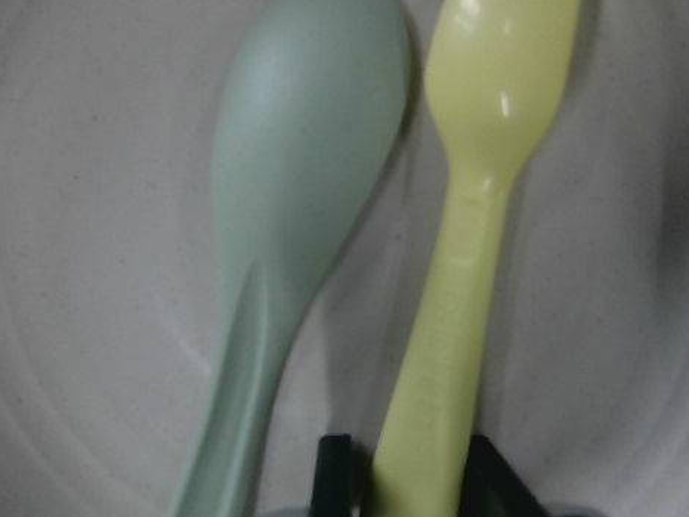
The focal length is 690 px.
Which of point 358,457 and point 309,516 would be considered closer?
point 309,516

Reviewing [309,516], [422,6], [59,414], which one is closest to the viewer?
[309,516]

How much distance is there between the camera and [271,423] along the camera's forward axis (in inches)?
6.47

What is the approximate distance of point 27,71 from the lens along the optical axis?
150 millimetres

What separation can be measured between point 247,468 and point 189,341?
0.107 ft

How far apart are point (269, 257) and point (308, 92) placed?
0.119 ft

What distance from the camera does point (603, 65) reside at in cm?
14.2

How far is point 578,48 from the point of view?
0.465ft

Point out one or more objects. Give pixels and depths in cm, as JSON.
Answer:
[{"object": "plate", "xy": [43, 245], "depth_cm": 16.0}, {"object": "pale grey-green spoon", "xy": [300, 155], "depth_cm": 14.2}, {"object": "yellow fork", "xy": [494, 155], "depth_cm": 14.3}]

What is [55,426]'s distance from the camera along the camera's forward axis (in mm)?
167

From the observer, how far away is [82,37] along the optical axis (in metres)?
0.15

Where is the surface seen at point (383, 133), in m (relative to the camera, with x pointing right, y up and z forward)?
(0.008, 0.026, 0.144)

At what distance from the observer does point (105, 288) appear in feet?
0.53

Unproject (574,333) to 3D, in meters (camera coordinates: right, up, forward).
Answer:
(0.051, -0.016, 0.151)

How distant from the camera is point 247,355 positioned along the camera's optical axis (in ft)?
0.51

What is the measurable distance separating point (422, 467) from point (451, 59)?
0.283 ft

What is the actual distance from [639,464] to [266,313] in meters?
0.09

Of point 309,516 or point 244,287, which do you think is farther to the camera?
point 244,287
